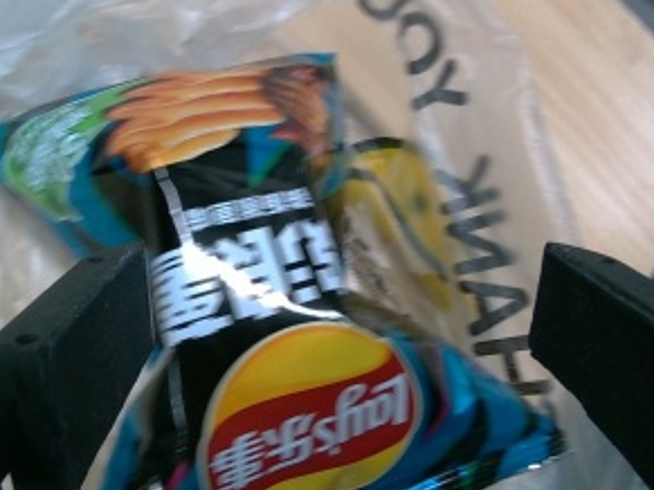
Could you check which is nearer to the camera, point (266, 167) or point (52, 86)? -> Point (266, 167) is in front.
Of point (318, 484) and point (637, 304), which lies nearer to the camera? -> Point (637, 304) is in front.
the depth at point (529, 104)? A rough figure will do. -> The camera is 8 in from point (529, 104).
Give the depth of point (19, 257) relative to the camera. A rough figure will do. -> Roughly 8 in from the viewpoint.
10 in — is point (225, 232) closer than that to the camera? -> Yes
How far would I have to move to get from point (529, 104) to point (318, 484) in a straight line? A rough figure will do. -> Around 6 in.
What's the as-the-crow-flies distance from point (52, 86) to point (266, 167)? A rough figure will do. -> Best guess: 4 in.
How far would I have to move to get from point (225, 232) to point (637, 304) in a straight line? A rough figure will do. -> My estimate is 3 in.
